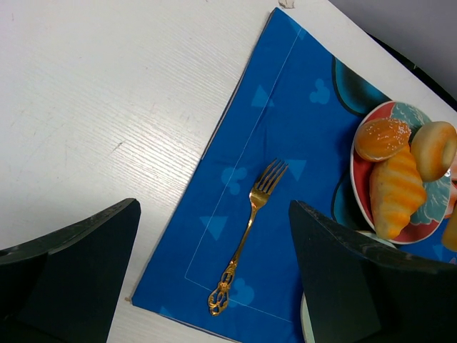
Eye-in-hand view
- width of the bread near (397, 192) in scene: 2.9 inches.
- depth reading for the gold fork: 14.2 inches.
